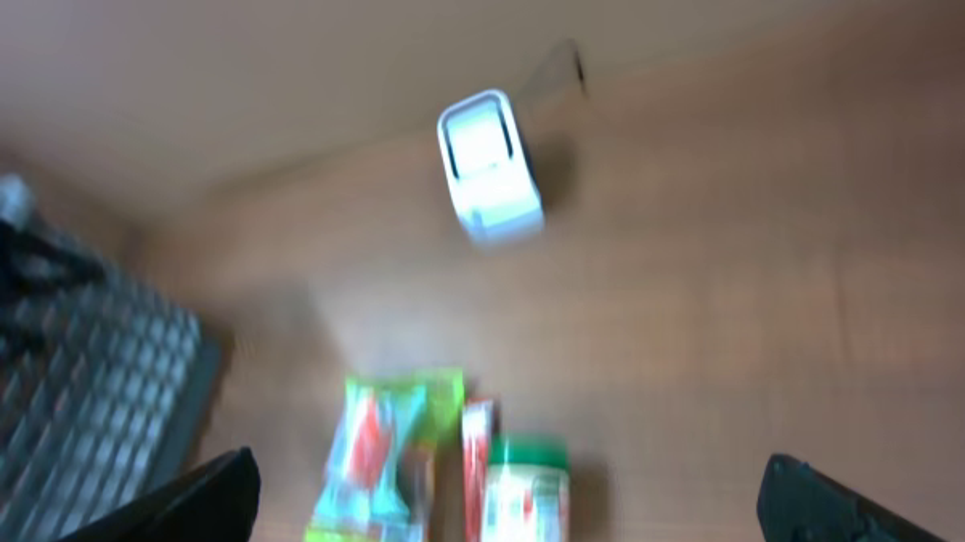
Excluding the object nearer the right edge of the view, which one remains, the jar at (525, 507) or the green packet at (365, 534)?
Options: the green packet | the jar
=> the green packet
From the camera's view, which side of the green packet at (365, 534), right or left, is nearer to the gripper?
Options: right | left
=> right
